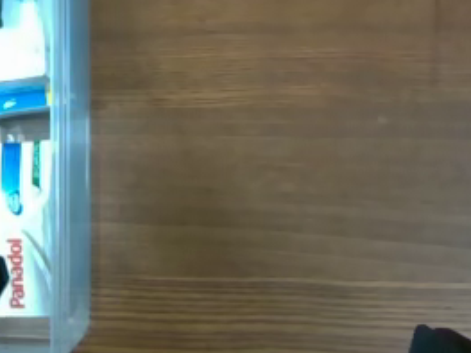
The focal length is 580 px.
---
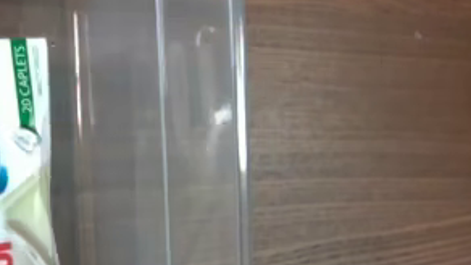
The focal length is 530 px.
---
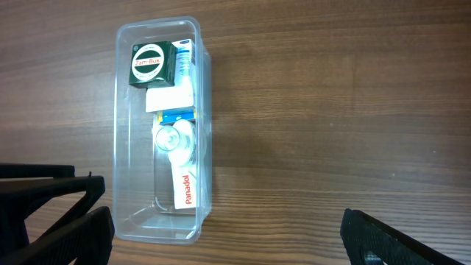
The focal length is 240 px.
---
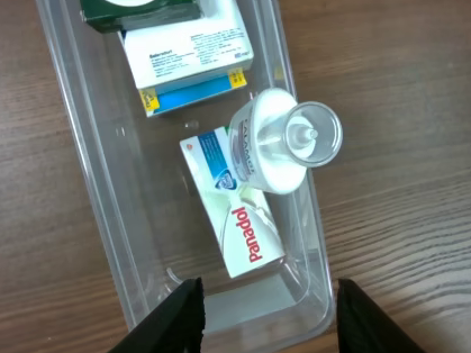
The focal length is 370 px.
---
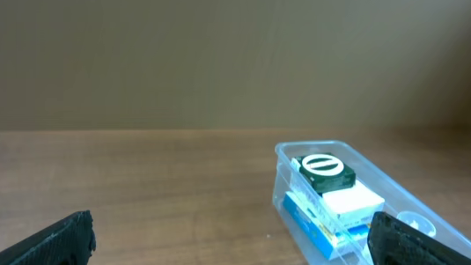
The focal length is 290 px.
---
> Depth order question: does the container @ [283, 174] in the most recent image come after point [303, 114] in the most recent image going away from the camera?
Nope
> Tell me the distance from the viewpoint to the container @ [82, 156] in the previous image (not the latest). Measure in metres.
0.217
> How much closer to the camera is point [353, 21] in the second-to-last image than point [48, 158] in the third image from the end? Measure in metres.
0.159
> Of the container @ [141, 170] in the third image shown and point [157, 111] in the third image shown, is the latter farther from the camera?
Nope
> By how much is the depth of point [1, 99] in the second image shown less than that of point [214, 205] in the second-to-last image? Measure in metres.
0.134
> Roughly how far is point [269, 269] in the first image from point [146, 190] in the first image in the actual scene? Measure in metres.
0.101
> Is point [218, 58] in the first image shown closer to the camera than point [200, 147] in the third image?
Nope
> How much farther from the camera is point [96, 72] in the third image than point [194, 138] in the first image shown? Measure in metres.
0.066
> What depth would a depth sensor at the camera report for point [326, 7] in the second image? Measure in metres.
0.287
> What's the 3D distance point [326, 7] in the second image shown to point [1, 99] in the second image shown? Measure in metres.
0.182
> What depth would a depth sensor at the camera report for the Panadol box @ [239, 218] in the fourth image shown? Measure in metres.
0.298
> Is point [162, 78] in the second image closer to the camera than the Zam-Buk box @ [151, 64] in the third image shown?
Yep
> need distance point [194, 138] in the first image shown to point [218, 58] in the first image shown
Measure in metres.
0.059
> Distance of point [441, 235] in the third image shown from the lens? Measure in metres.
0.351
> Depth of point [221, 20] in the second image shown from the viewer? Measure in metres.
0.250
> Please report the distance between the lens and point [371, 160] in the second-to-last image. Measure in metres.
0.339
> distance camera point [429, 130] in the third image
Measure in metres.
0.362
